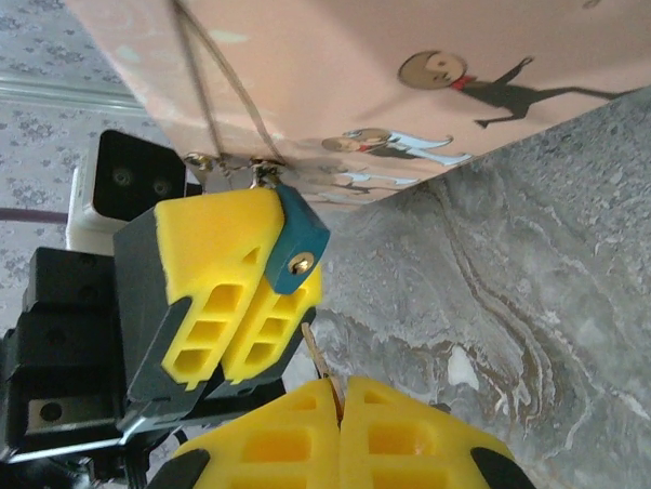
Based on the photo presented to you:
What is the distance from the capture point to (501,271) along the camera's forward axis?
0.161 meters

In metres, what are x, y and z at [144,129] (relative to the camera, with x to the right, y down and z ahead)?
(-0.325, -0.207, 0.760)

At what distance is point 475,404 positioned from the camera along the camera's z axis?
0.574ft

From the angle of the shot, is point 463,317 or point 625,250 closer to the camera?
point 625,250

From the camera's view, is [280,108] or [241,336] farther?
[241,336]

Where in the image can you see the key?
(313, 349)

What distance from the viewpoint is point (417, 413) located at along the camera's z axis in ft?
0.243

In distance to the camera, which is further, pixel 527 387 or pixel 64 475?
pixel 64 475

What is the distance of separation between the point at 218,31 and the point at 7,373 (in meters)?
0.135

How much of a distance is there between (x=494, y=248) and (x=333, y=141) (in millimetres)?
90

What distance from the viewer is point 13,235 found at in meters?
0.667

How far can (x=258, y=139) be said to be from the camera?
0.110m

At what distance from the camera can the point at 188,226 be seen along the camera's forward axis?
12.4cm

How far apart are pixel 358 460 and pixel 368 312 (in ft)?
0.723

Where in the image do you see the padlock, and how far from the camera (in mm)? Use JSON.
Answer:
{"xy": [299, 237], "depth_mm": 118}

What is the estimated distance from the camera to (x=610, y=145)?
0.119 m

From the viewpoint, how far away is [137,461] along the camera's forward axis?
0.581 feet

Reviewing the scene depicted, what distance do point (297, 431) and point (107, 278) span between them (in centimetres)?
12.0

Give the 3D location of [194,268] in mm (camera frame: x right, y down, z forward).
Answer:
(-36, 7, 117)

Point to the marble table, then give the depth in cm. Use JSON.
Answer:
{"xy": [528, 254], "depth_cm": 14.8}
